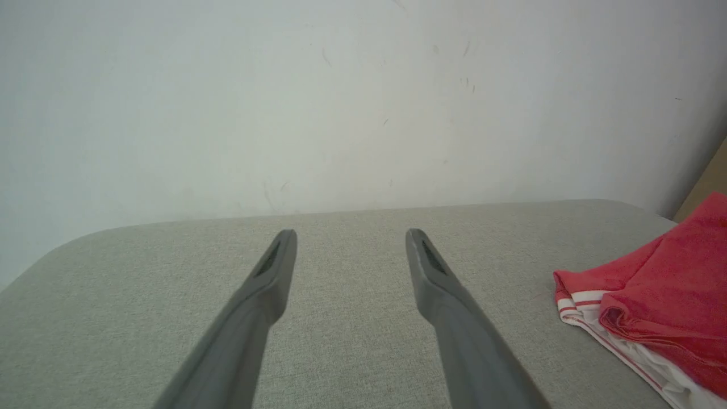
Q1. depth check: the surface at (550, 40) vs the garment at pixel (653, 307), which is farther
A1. surface at (550, 40)

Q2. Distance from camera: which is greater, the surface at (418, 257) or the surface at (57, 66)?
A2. surface at (57, 66)

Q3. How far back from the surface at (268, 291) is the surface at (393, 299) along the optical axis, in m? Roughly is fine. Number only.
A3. 0.20

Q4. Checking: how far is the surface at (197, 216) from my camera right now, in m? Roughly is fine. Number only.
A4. 0.56

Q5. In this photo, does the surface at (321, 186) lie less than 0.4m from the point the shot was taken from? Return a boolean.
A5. false

